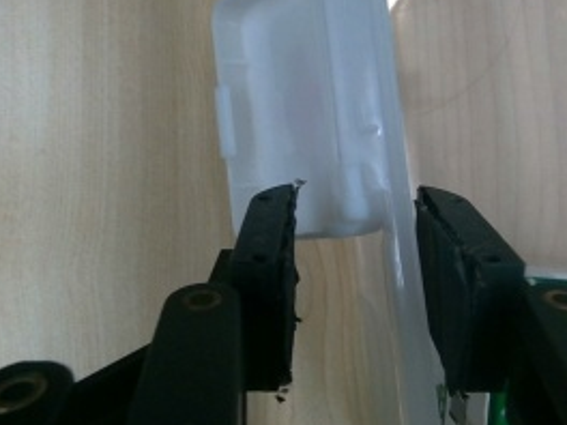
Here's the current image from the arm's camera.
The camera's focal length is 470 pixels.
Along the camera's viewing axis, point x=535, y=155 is 17.7 cm out.
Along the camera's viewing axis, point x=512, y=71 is 17.7 cm out.
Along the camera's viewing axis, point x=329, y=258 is 17.9 cm out.
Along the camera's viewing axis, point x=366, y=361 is 17.9 cm out.
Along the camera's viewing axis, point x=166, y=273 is 18.0 cm out.
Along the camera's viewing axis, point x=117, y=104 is 18.1 cm out.
